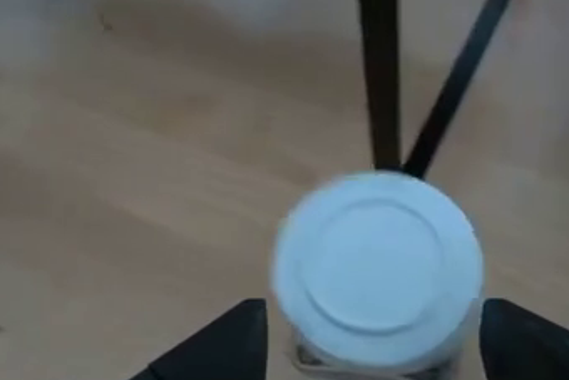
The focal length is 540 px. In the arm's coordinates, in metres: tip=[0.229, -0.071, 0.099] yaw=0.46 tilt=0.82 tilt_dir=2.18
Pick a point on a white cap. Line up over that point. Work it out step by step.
White cap: at (379, 268)
Going straight down, the gripper lands at: (373, 318)
Gap right in the image: about 0.002 m
Gap up in the image: about 0.009 m
Image right, in the arm's axes = (cos(yaw), sin(yaw)) = (cos(0.46), sin(0.46)) = (0.896, 0.444)
Image up, in the arm's axes = (-sin(yaw), cos(yaw)) = (-0.444, 0.896)
Move = gap right * image right + gap up * image up = 0.002 * (0.896, 0.444) + 0.009 * (-0.444, 0.896) = (-0.002, 0.009) m
Target = tip + move = (0.229, -0.071) + (-0.002, 0.009) = (0.227, -0.062) m
Distance to move = sqrt((-0.002)^2 + 0.009^2) = 0.009 m
Lined up already (within 0.02 m)? 0.009 < 0.02, so yes
